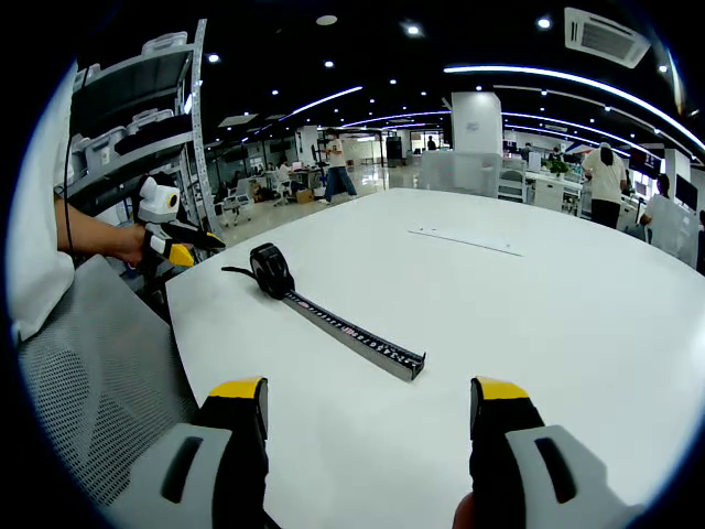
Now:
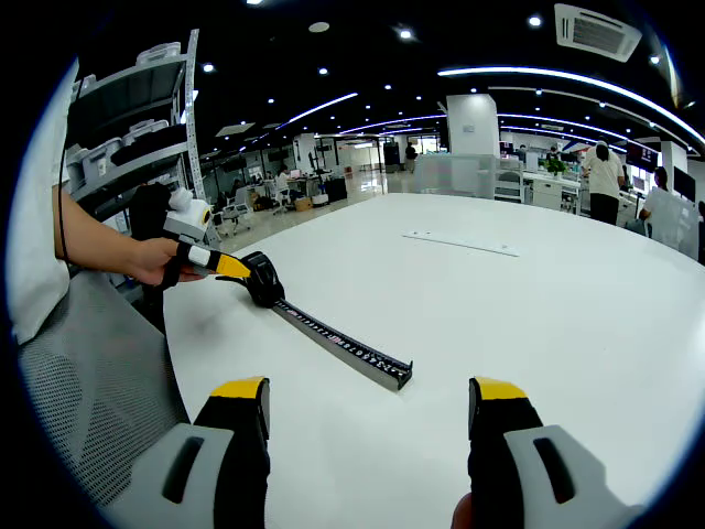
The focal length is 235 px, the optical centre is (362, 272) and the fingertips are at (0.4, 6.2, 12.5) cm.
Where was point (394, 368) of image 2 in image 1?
[408, 359]
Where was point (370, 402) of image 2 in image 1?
[380, 395]
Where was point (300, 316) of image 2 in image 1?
[311, 308]
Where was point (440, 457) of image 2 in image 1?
[440, 457]
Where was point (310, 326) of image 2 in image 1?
[322, 318]
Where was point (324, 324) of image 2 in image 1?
[336, 316]
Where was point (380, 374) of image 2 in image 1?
[394, 364]
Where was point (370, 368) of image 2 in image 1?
[384, 359]
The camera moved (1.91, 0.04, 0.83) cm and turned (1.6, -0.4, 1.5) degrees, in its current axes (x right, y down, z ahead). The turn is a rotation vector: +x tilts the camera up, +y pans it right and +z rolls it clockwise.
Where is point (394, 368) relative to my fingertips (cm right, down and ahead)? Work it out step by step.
Match in image 1: (408, 359)
Lens distortion: small
Without the rotation = (408, 359) rotated by (-1.6, 0.4, -1.5) degrees = (413, 365)
Parallax in x = 413 - 394 = 19 px
Pixels from centre = 413 - 362 = 51 px
Depth = (focal length * move right - pixels from centre * move ahead) / parallax = (235 * 1.91 - 51 * 0.83) / 19 = (448.85 - 42.33) / 19 = 406.52 / 19 = 21.4 cm
Right of the camera ≈ 3.1 cm
Down from the camera ≈ 9.4 cm
Offset = (right, down, depth) - fingertips = (3.1, 9.4, 21.4) - (0.4, 6.2, 12.5) = (2.7, 3.2, 8.9) cm
Between the fingers? no
